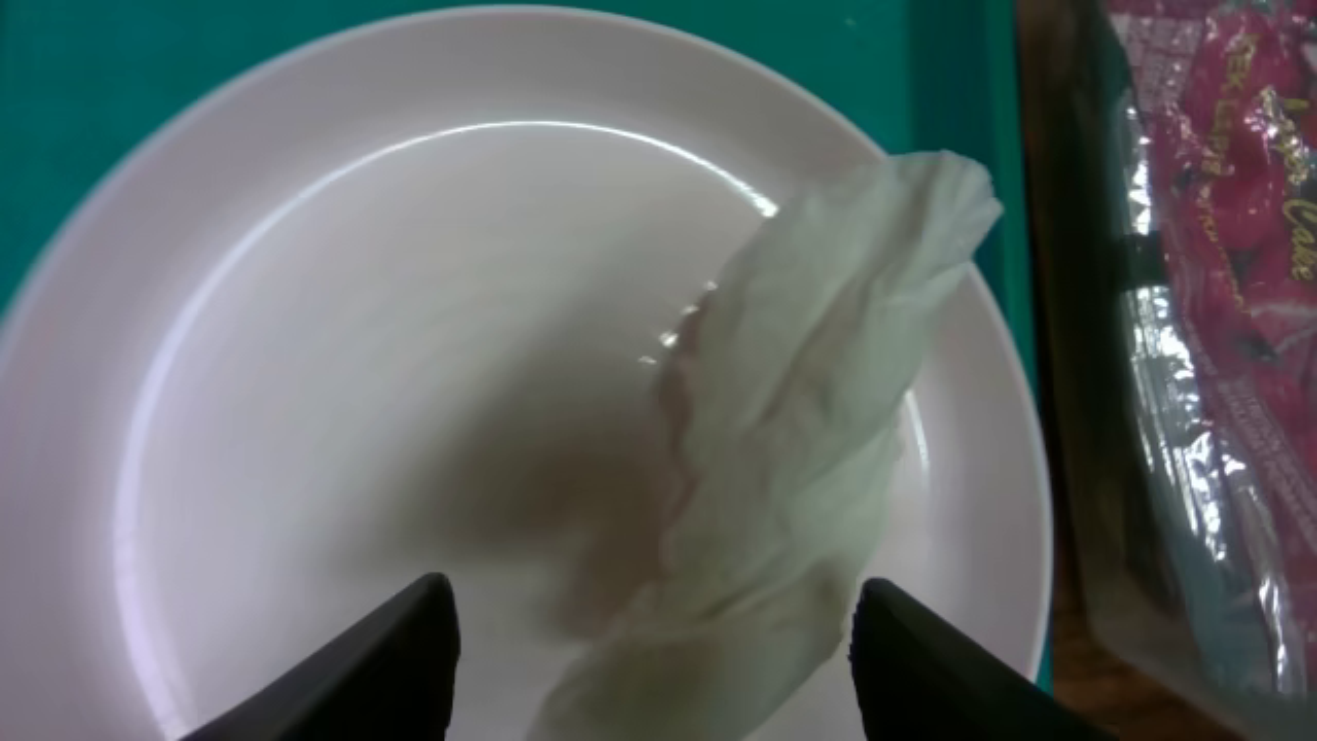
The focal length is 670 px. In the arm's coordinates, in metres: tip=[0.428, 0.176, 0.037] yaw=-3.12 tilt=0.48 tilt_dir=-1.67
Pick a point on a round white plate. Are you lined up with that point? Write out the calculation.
Round white plate: pixel (354, 299)
Where the gripper would land: (641, 554)
Error right in the picture ≈ -0.056 m
Error up in the picture ≈ 0.049 m
Picture right, in the arm's axes = (cos(yaw), sin(yaw)) = (cos(-3.12), sin(-3.12)) = (-1.000, -0.022)
Picture up, in the arm's axes = (-sin(yaw), cos(yaw)) = (0.022, -1.000)
Move = error right · picture right + error up · picture up = -0.056 · (-1.000, -0.022) + 0.049 · (0.022, -1.000) = (0.057, -0.048) m
Goal = tip + move = (0.428, 0.176) + (0.057, -0.048) = (0.485, 0.128) m
Distance to move = √(0.057² + (-0.048)²) = 0.075 m
Lined up (within 0.02 m)? 0.075 ≥ 0.02, so no
